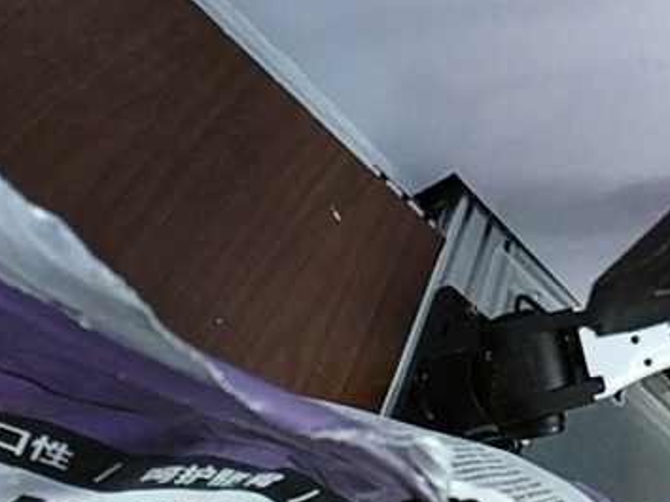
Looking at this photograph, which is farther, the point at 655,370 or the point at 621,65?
the point at 621,65

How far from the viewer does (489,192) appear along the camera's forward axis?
632 mm

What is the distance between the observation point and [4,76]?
382 mm

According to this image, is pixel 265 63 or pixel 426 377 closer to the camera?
pixel 426 377

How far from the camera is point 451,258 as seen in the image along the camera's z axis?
0.589m

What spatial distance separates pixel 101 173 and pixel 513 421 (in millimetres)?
318

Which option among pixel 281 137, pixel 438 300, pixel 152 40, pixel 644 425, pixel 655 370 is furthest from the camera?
pixel 644 425

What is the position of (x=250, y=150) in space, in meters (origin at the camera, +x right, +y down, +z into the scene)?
(-0.067, -0.077, 0.492)

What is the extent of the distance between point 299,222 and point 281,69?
0.179m

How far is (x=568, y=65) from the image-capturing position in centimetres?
49.8

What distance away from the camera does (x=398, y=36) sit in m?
0.539

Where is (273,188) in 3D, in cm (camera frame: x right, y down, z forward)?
(-4.8, -4.8, 49.3)

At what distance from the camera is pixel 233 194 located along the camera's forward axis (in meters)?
0.470

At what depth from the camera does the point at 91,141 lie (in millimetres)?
411

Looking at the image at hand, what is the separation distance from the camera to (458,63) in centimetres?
53.6

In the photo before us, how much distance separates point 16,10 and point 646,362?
506 millimetres

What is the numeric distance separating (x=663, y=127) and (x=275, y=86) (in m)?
0.346

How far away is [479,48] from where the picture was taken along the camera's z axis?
517mm

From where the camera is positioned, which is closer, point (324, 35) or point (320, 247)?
point (320, 247)

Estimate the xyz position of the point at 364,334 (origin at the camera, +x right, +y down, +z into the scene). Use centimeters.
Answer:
(2.2, 6.5, 49.8)

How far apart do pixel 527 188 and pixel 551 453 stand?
0.265m

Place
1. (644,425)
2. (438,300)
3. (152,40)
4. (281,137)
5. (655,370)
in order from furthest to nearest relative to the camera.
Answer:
(644,425) → (438,300) → (281,137) → (152,40) → (655,370)

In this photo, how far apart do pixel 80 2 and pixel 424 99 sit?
1.045 feet
